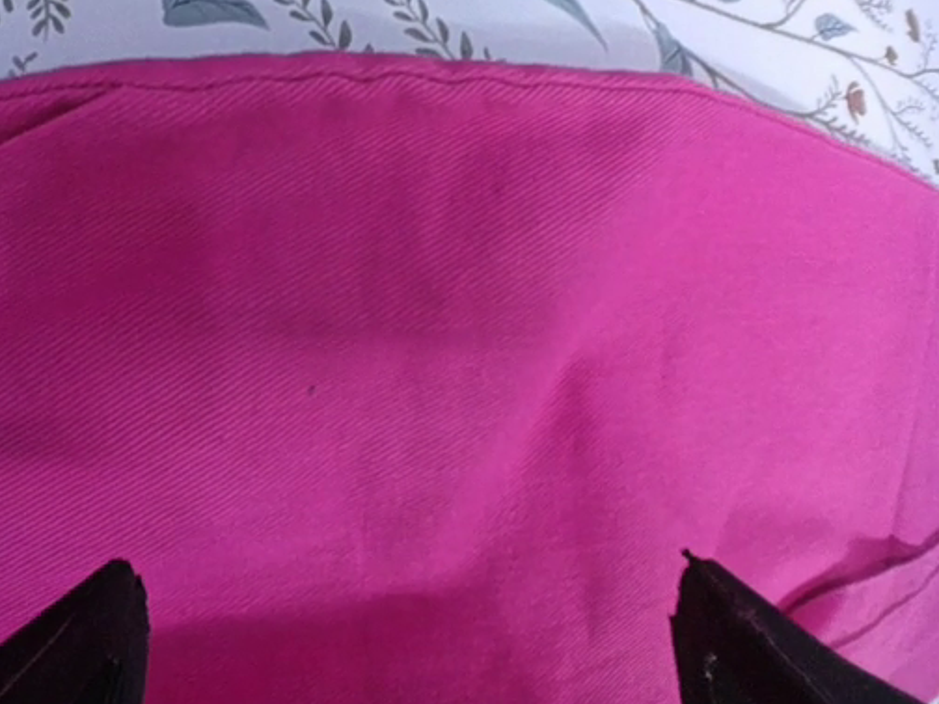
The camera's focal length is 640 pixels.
<question>Approach-axis distance from fingertips to the magenta cloth at <403, 352>, please. (Unit: cm)</question>
<answer>5 centimeters</answer>
